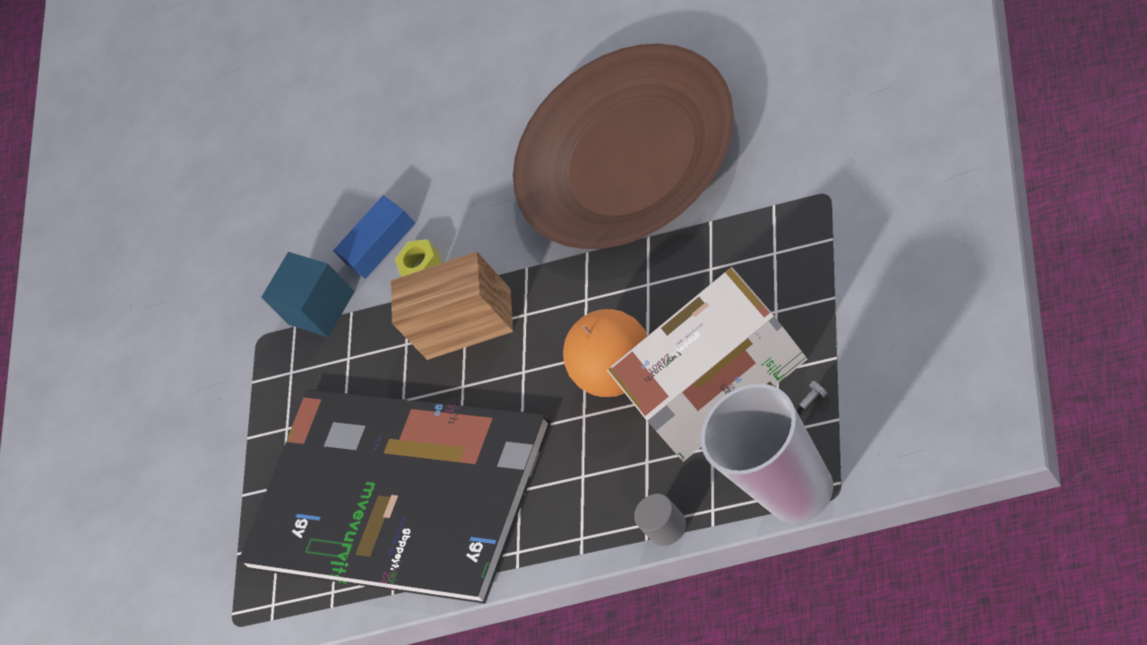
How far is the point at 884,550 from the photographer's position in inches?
119.07

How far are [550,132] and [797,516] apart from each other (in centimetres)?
45.3

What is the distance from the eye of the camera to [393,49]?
2.69 meters

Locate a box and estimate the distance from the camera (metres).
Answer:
(704, 360), 2.284 metres

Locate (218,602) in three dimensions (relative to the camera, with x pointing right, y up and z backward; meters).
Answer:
(-0.280, -0.221, -2.463)

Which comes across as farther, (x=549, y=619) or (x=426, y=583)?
(x=549, y=619)

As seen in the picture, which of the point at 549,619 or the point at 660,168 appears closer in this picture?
the point at 660,168

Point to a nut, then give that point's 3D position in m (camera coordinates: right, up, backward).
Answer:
(415, 254), at (-0.129, 0.055, -2.547)

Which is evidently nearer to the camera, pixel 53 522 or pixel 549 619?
pixel 53 522

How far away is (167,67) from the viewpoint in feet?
9.21

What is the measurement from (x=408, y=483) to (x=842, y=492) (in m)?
0.36

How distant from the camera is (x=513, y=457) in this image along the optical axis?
238.9 cm

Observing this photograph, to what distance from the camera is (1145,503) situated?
2924 mm

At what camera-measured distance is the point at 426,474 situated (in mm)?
2418

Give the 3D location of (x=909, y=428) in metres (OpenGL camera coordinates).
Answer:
(0.243, -0.077, -2.258)

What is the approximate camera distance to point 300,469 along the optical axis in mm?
2477

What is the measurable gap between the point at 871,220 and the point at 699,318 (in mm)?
164

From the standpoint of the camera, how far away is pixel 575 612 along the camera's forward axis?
314.9cm

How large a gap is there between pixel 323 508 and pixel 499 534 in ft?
0.55
